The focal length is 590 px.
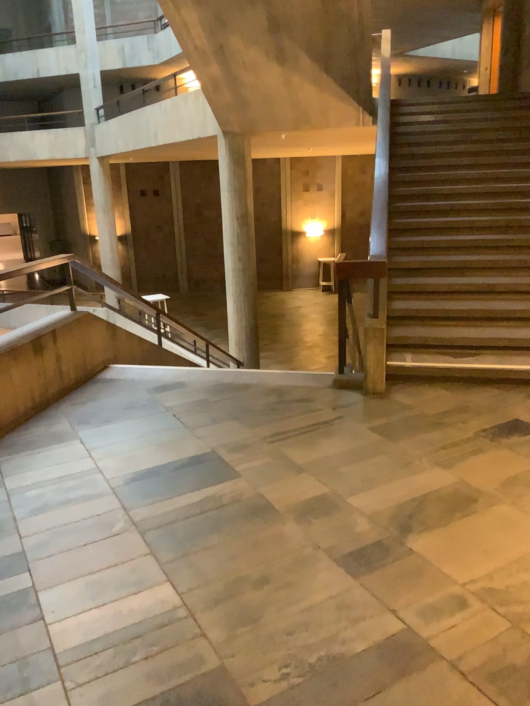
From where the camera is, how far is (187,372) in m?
4.66

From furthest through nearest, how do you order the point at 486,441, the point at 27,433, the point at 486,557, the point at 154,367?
the point at 154,367, the point at 27,433, the point at 486,441, the point at 486,557

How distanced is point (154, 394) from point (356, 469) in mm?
1729

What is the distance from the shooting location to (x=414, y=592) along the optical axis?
2123 mm

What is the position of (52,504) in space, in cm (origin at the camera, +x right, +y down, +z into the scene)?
(-100, 75, 277)

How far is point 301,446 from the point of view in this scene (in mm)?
3320

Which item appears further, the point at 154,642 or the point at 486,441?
the point at 486,441

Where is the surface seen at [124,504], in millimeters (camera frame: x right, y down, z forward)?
(-658, 753, 2766)

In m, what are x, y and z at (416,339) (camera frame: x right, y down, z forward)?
(1.21, -0.05, 4.65)

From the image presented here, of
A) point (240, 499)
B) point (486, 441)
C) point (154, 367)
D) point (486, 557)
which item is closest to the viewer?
point (486, 557)

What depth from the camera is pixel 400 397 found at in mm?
3988

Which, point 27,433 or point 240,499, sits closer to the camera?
point 240,499

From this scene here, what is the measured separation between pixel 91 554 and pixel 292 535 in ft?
2.74

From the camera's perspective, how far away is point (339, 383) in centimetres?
436

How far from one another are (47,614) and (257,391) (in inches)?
92.9

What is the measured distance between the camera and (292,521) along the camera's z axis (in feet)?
8.52

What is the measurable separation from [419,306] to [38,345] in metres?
3.02

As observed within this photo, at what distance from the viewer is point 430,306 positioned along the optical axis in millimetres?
4914

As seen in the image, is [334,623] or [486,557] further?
[486,557]

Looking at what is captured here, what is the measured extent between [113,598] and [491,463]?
197 cm

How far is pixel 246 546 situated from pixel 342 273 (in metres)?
2.05

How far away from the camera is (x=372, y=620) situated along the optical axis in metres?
2.00

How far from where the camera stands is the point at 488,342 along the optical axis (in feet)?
14.7
